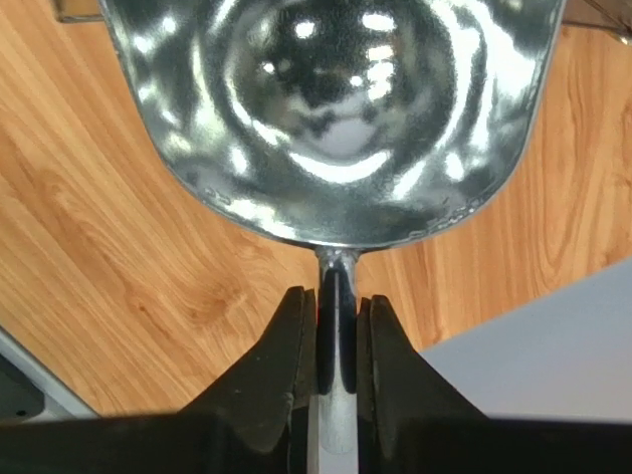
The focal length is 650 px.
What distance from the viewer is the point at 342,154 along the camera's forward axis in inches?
4.34

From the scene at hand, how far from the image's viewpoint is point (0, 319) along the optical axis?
1.261 ft

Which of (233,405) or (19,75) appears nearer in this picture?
(233,405)

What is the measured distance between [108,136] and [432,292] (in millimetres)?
279

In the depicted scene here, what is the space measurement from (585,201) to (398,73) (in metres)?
0.43

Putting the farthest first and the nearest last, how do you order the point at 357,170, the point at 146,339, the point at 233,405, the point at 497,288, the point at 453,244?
the point at 497,288
the point at 453,244
the point at 146,339
the point at 357,170
the point at 233,405

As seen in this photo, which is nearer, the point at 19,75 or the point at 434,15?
the point at 434,15

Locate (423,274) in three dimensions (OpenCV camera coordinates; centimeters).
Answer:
(8.1, 2.8, 48.2)

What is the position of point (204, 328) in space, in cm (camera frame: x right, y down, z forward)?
(-7.5, 6.2, 44.6)

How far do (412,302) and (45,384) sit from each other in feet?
0.87

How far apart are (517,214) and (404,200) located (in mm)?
381

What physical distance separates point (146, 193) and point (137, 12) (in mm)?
263

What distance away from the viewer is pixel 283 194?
0.11 m

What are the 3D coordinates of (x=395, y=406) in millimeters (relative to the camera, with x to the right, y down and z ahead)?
(10, 21, 81)

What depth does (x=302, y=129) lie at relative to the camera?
109 millimetres

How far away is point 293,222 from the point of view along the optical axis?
11.6cm

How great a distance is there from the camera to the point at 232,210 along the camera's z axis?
117mm

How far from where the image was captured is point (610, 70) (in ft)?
1.32

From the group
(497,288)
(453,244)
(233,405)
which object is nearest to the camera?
(233,405)

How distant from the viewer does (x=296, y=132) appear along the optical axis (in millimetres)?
109

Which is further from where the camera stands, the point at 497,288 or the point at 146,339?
the point at 497,288

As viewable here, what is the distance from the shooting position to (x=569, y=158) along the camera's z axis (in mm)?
446

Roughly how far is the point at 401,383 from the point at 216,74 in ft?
0.19
